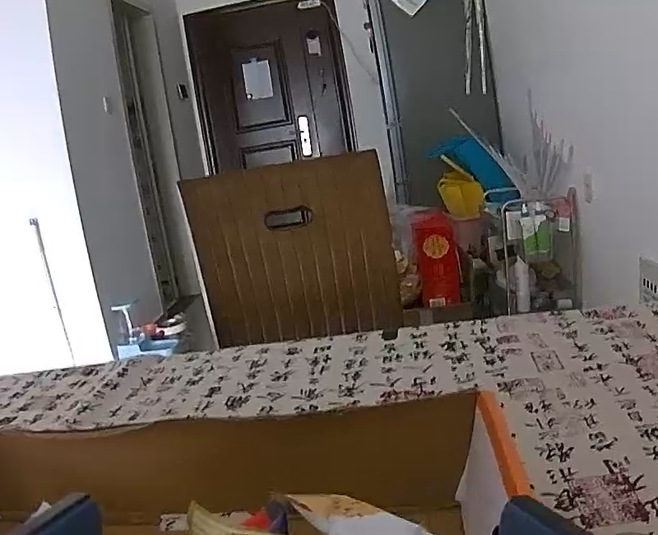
Question: Camera-to-surface at <76, 514> range? Give it in feet. Return JSON.
Answer: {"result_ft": 0.4}

Question: From this vantage point, how far off is the surface at <344, 156>? Give it in feet. Return JSON.
Answer: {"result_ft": 3.9}

Question: Which of the surface at <284, 500> and the surface at <26, 58> is at the front, depth-wise? Return JSON.
Answer: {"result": "surface at <284, 500>"}

Question: Is the surface at <415, 170> in excess of 21ft from the lens? Return JSON.
Answer: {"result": false}

Question: Depth estimate for the surface at <332, 70>, please. Give it in feet. Return JSON.
Answer: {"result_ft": 14.9}

Question: Depth estimate for the surface at <418, 266>, please. Give it in feet. Return JSON.
Answer: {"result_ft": 5.9}

Question: distance the surface at <415, 170> and the surface at <332, 70>
Give it in feet. Return JSON.
Answer: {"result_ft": 6.3}

